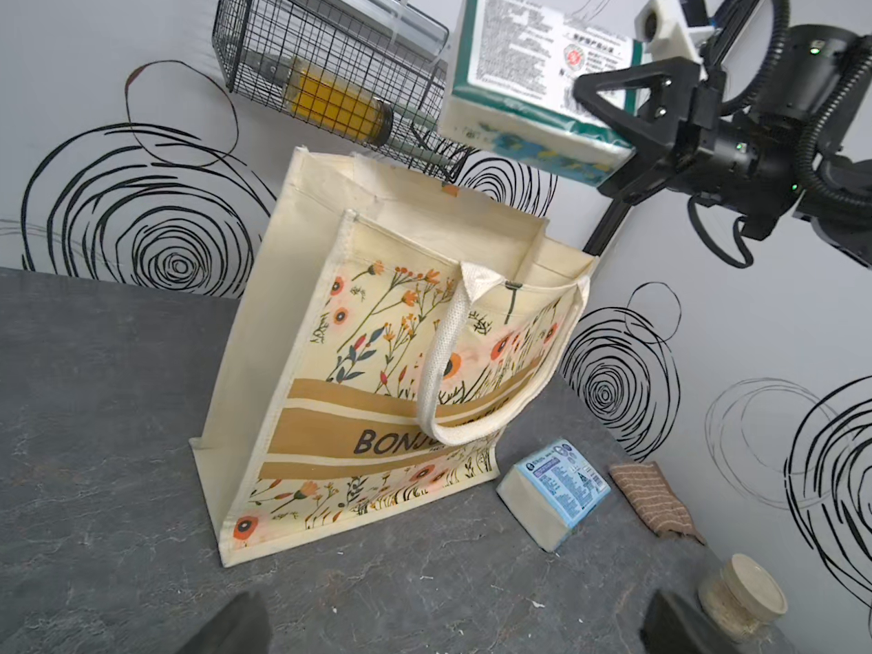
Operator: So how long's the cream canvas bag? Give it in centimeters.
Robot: 37.3 cm
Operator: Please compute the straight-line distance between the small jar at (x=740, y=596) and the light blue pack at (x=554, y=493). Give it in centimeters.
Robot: 27.3 cm
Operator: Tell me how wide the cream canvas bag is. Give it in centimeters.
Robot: 25.7 cm
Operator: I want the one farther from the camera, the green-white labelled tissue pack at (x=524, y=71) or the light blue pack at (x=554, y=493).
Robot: the light blue pack
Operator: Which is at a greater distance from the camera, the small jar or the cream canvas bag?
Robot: the small jar
